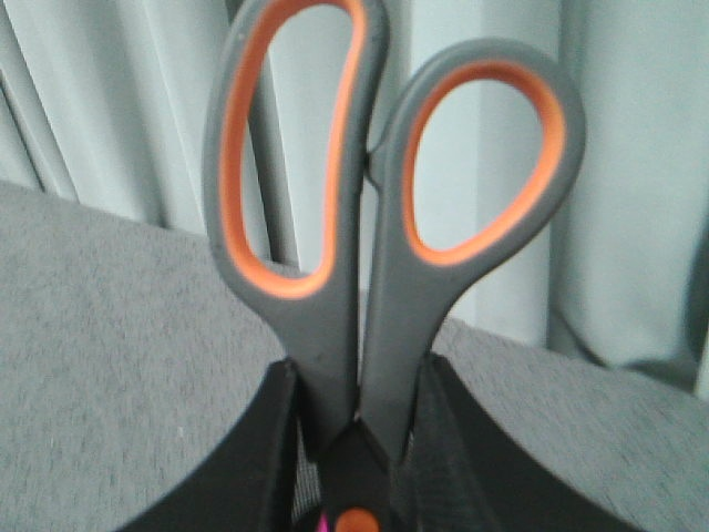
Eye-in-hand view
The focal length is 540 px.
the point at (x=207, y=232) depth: 11.8 cm
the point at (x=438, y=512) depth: 8.8 cm
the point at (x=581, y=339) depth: 49.0 cm
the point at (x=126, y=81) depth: 56.1 cm
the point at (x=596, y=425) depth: 39.6 cm
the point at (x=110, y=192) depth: 62.5 cm
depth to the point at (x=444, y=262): 12.5 cm
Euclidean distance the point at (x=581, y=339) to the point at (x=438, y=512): 44.4 cm
